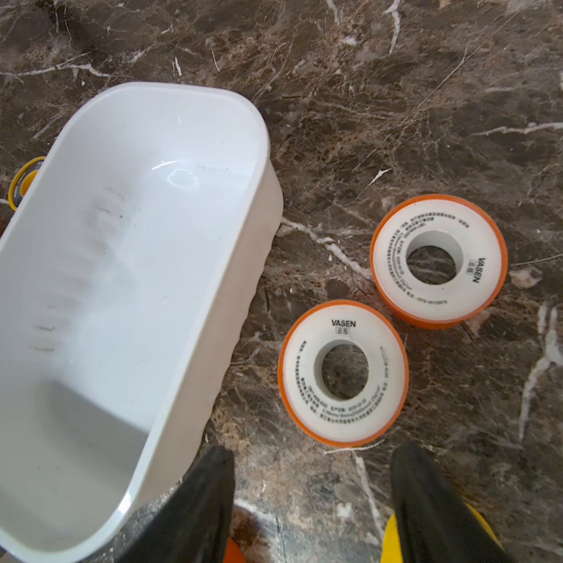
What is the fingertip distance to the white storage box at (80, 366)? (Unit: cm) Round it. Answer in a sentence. From the end effector fingertips to the white storage box at (80, 366) it is 23 centimeters.
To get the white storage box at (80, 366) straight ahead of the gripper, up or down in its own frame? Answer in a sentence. To aim directly at the white storage box at (80, 366), the end effector must shift, in its own frame, down.
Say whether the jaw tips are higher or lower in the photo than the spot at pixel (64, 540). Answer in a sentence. In the photo, the jaw tips appear higher than the spot at pixel (64, 540).
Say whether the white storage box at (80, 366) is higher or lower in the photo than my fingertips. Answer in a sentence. The white storage box at (80, 366) is higher in the photo.
